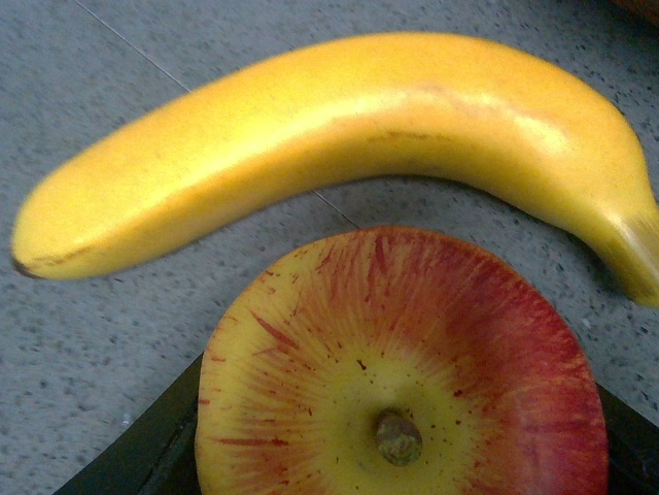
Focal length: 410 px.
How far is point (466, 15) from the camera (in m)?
0.165
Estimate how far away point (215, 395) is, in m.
0.062
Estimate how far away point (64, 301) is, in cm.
14.4
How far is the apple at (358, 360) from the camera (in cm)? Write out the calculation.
True span ≈ 5.8 cm
Opposite edges: (203, 360), (586, 360)
Span in the image = 586 - 203 = 383 px
Distance = focal length · true span / span in the image = 410 · 5.8 / 383 = 6.2 cm
